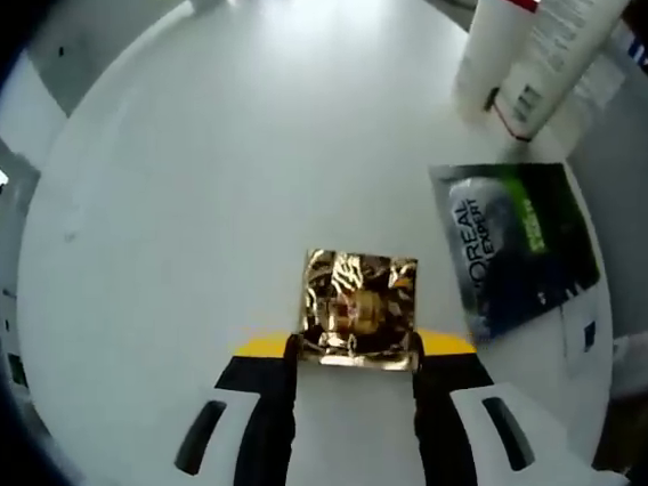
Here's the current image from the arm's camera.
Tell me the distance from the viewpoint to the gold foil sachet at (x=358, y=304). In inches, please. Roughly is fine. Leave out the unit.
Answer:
5
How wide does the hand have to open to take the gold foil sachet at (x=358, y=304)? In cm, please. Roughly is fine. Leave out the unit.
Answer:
6
